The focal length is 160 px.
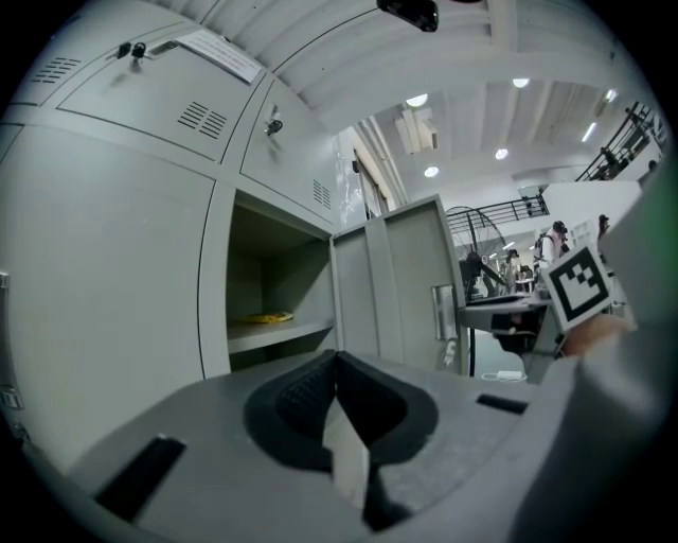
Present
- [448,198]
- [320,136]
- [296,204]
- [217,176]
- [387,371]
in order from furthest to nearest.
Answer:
[448,198]
[320,136]
[296,204]
[217,176]
[387,371]

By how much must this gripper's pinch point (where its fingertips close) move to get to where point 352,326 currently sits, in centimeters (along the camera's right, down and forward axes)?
(2.4, 6.9, 24.3)

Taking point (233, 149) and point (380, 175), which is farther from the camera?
point (380, 175)

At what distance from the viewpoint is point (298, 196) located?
11.81 inches

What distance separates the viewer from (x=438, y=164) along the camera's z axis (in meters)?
3.997

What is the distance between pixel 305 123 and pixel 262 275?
21.51 inches

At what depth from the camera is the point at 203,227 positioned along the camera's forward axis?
5.81 inches

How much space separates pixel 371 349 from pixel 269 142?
0.467m

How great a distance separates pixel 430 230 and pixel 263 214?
0.296 metres

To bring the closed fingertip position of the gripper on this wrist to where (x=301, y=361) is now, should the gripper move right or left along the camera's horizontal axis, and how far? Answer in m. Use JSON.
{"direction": "left", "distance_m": 0.029}

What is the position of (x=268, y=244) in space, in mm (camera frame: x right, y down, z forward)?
(-199, -79, 435)

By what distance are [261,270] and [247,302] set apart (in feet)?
0.457

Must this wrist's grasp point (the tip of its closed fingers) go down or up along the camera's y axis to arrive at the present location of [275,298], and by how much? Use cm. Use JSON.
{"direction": "down", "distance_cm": 4.1}

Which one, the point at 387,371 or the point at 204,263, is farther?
the point at 204,263

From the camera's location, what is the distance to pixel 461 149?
10.922ft

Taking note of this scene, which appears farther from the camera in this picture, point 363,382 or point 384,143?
point 384,143

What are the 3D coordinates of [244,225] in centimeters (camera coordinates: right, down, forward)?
(-19.1, -9.5, 29.3)

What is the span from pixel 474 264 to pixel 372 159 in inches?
172.85

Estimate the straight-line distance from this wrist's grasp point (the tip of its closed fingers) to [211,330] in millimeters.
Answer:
146

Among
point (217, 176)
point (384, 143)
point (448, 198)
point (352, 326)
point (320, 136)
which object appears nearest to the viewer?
point (217, 176)

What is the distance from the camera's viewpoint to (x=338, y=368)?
9.8cm

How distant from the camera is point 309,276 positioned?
0.466 m

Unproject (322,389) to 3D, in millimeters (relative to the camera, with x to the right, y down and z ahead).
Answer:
(-10, 72, 85)

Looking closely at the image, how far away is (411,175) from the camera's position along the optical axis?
15.920 ft

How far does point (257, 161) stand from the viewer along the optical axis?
222 mm

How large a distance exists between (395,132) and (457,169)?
2084mm

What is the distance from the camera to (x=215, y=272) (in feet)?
0.509
